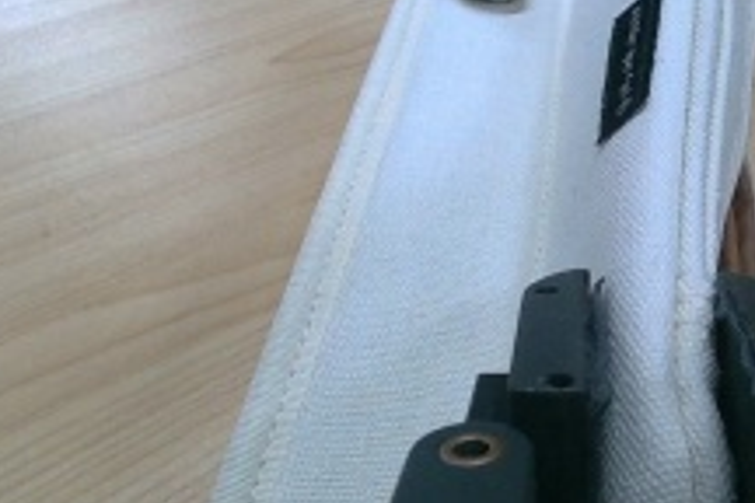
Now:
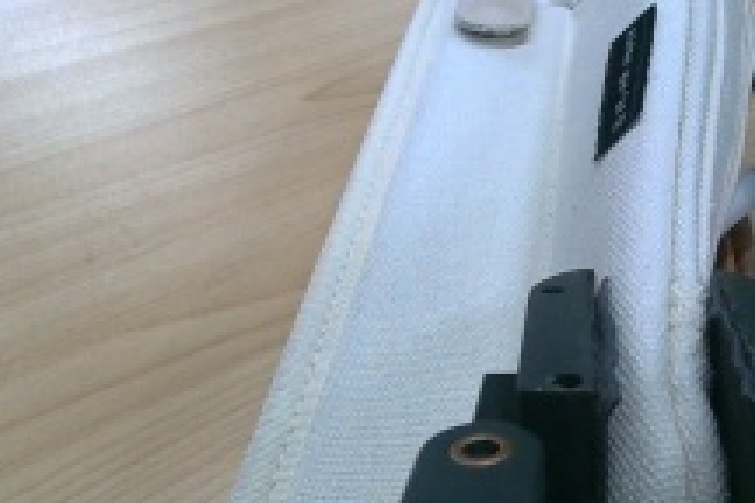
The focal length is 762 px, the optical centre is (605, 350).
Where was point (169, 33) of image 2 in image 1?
out of view
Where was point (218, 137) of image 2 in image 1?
[179, 104]
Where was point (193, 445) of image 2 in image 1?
[154, 425]
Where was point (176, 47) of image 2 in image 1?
[135, 9]
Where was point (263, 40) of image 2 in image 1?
[227, 0]
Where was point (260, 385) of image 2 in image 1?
[223, 362]
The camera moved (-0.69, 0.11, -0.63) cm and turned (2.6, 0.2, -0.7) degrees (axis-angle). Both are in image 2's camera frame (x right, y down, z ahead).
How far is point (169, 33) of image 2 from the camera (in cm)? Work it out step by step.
Match in image 1: out of view, so can't triangulate
Depth by eye ≈ 24.7 cm
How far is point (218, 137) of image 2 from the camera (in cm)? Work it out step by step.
Match in image 1: (179, 104)
Lens distortion: small
Without the rotation = (179, 104) rotated by (-2.6, -0.2, 0.7) degrees = (184, 136)
Shift in x = 184 - 218 = -34 px
Pixels from centre = 184 - 605 = -421 px
Depth = (focal length × move right - pixels from centre × move ahead) / shift = (762 × (-0.69) - (-421) × (-0.63)) / (-34) = (-525.78 - 265.23) / (-34) = -791.01 / (-34) = 23.3 cm
